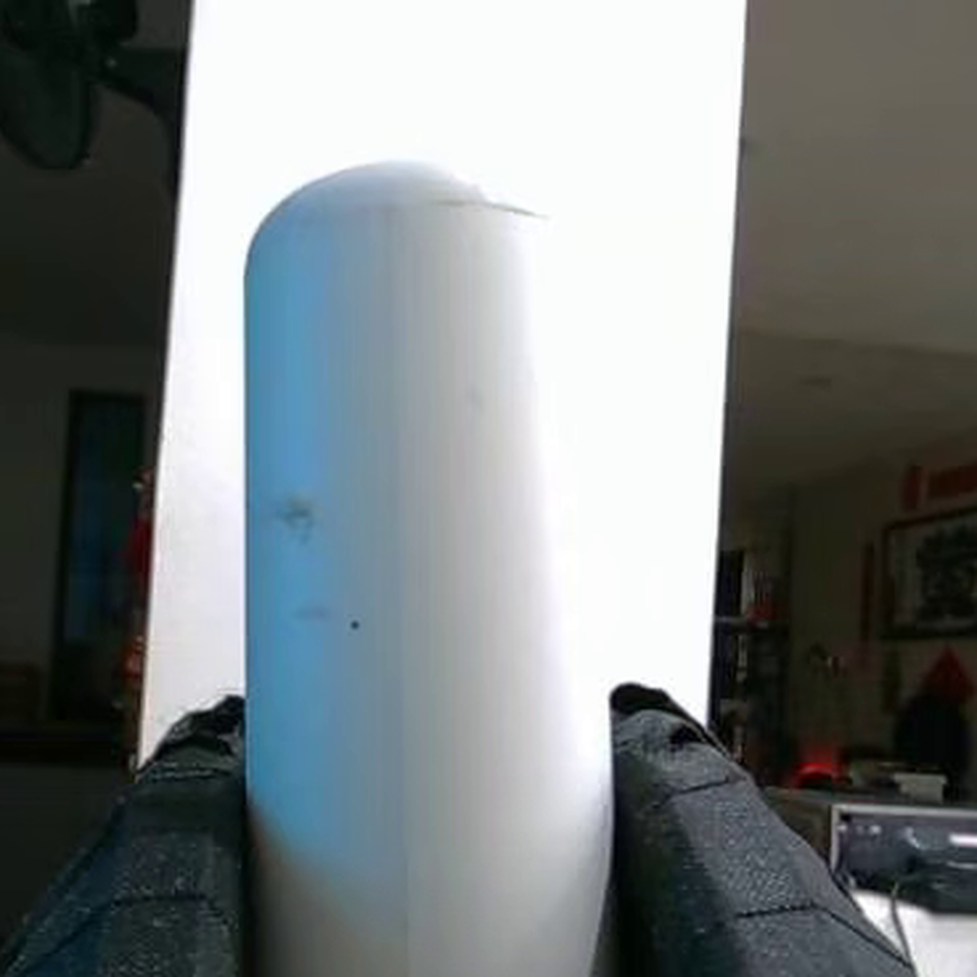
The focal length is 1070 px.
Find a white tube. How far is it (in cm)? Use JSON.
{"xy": [432, 607], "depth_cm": 7.3}
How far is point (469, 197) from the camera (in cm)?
7.7
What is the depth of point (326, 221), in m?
0.08
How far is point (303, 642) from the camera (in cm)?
7.5
